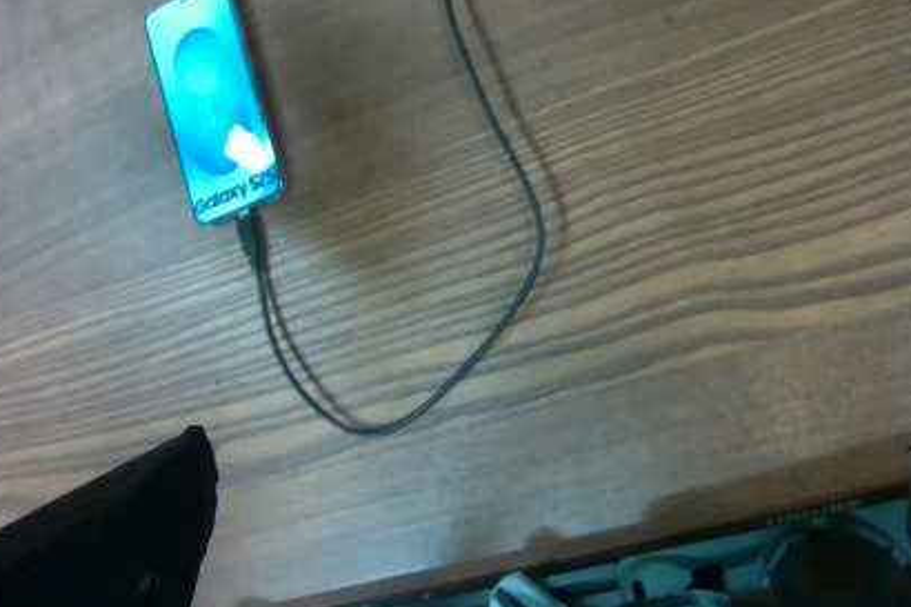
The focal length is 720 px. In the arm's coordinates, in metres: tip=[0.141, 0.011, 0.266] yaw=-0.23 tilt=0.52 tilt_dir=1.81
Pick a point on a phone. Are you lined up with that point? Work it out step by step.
Phone: pixel (223, 136)
Spot straight below the gripper: (706, 297)
Error right in the picture ≈ -0.289 m
Error up in the picture ≈ 0.090 m
Picture right, in the arm's axes = (cos(yaw), sin(yaw)) = (cos(-0.23), sin(-0.23)) = (0.974, -0.228)
Picture up, in the arm's axes = (-sin(yaw), cos(yaw)) = (0.228, 0.974)
Move = error right × picture right + error up × picture up = -0.289 × (0.974, -0.228) + 0.090 × (0.228, 0.974) = (-0.261, 0.154) m
Target = tip + move = (0.141, 0.011) + (-0.261, 0.154) = (-0.120, 0.165) m
Length of the move = √((-0.261)² + 0.154²) = 0.303 m
Lined up (within 0.02 m)? 0.303 ≥ 0.02, so no
